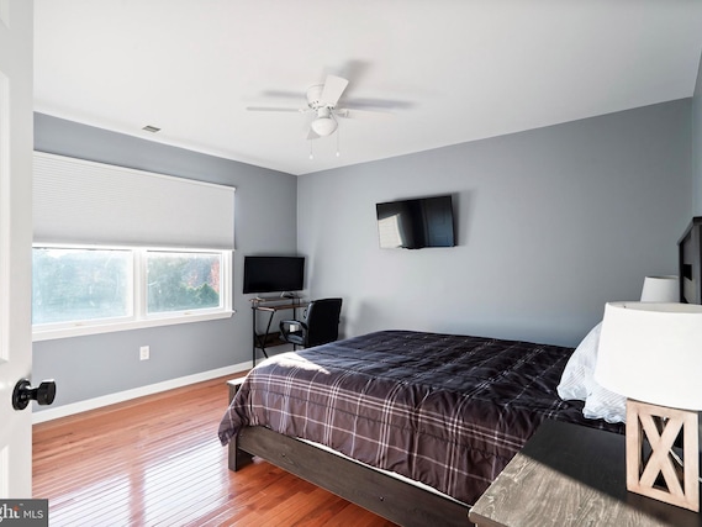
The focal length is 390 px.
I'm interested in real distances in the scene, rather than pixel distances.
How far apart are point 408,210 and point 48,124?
3.22 m

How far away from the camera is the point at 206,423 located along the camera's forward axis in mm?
3178

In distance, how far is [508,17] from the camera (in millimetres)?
1860

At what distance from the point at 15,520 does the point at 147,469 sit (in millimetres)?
1833

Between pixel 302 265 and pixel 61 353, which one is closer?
pixel 61 353

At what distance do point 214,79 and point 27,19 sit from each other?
1.65 m

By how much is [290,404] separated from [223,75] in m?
2.07

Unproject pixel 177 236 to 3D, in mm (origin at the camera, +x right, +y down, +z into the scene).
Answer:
(-1758, -275, 3942)

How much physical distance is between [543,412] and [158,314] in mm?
3556

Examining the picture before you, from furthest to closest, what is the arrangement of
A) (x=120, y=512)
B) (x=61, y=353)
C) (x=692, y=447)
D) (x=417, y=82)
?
(x=61, y=353) → (x=417, y=82) → (x=120, y=512) → (x=692, y=447)

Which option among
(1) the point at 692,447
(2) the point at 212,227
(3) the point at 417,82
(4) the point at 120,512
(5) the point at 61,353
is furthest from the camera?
(2) the point at 212,227

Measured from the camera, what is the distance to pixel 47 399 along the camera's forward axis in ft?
3.18

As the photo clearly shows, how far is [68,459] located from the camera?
2.60 m

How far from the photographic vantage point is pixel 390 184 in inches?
171

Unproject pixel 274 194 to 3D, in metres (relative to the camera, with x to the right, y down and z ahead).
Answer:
(-0.97, -0.88, 4.93)

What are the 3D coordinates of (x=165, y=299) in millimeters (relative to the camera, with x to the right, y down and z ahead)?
(-1876, 362, 3956)

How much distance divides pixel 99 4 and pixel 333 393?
218cm

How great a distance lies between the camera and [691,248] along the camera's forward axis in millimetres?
1566

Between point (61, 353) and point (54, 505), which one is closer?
point (54, 505)

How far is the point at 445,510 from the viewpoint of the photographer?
5.46 ft

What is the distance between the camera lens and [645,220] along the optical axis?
2.92 meters

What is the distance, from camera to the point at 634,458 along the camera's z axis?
987 millimetres

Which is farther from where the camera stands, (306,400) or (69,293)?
(69,293)
